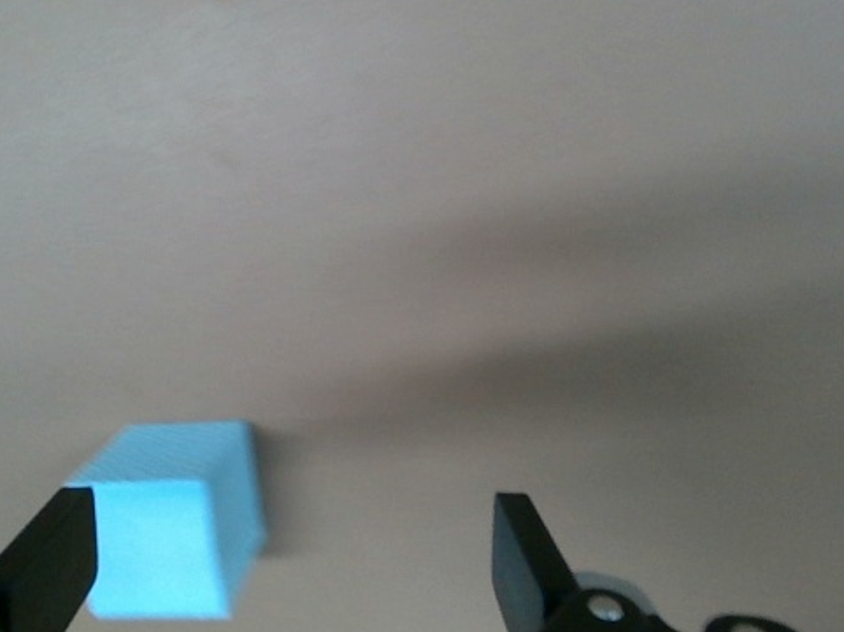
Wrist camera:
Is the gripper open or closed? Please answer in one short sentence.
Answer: The gripper is open.
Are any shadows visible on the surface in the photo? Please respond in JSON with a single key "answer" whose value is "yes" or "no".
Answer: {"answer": "yes"}
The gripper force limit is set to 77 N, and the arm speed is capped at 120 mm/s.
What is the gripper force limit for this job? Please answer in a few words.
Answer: 77 N
What advance is still needed to bring the fingertips level with the blue block at x=174, y=538 (cm)?
Answer: 8.7cm
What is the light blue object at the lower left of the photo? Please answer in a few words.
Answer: A light blue block
